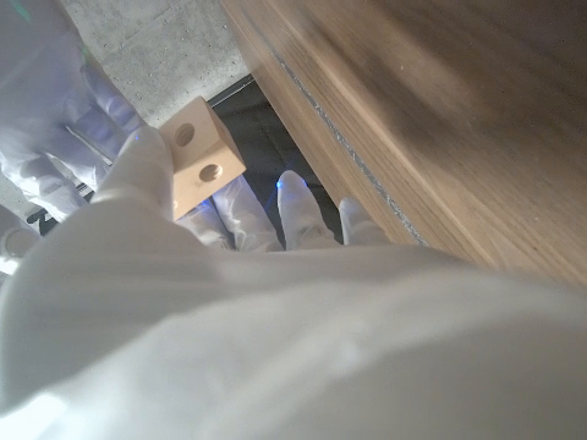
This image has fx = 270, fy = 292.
How far back from the lens is pixel (x=207, y=64)?
A) 14.9 inches
B) 61.1 inches
C) 7.4 inches
D) 30.2 inches

D) 30.2 inches

distance camera pixel (x=449, y=194)
A) 8.1 inches
B) 4.1 inches
C) 2.1 inches
D) 16.1 inches

A) 8.1 inches

I want to know how far pixel (x=532, y=259) is from the camera.
A) 2.7 inches
B) 4.2 inches
C) 6.6 inches

C) 6.6 inches

Please tell me whether pixel (x=506, y=78) or pixel (x=396, y=188) is farther from the camera.
A) pixel (x=506, y=78)
B) pixel (x=396, y=188)

B) pixel (x=396, y=188)

Distance, pixel (x=449, y=194) to pixel (x=388, y=147)?
A) 2.7 inches
B) 1.9 inches
C) 1.3 inches
D) 0.9 inches

A) 2.7 inches

Pixel (x=471, y=66) closer than 10 inches to the lens?
A) No
B) Yes

B) Yes

depth from camera for pixel (x=388, y=147)
A) 10.0 inches
B) 4.8 inches

A) 10.0 inches

